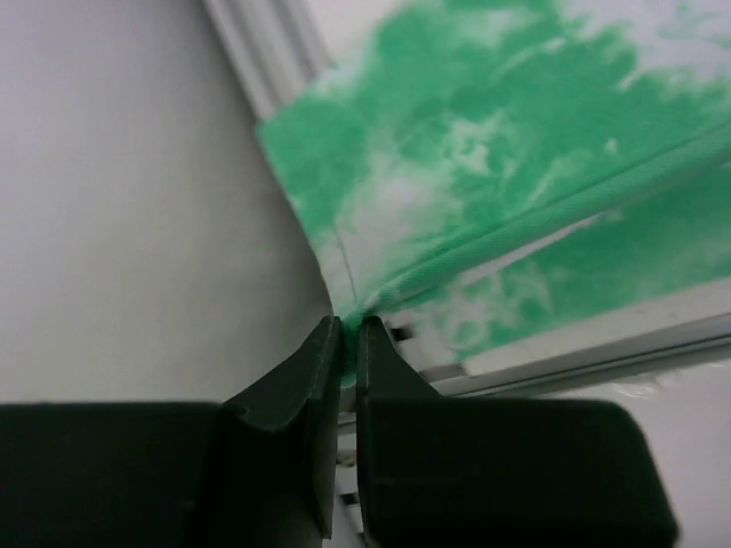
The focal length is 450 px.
Question: Which sits further from the lens, the trousers near column 503, row 148 or point column 362, row 316?
Answer: The trousers near column 503, row 148, by depth.

Question: Determine whether point column 473, row 71 is positioned farther from the camera than the metal rail near column 594, row 343. Answer yes or no.
Answer: No.

Question: Tell me the distance between the metal rail near column 594, row 343 and the trousers near column 503, row 148.
Answer: 10.2cm

Question: If I'm looking through this camera, how far away is point column 7, row 352?
Answer: 17.2cm.

Question: Please compute the straight-line distance between point column 362, row 316 and point column 616, row 347.
Answer: Around 13.2cm, point to point.

Question: How far from the camera would you say point column 131, row 262 is?
Answer: 22.9cm, roughly.

Question: How far is point column 16, row 186 located from point column 131, row 262?
Answer: About 5.7cm, straight-line.

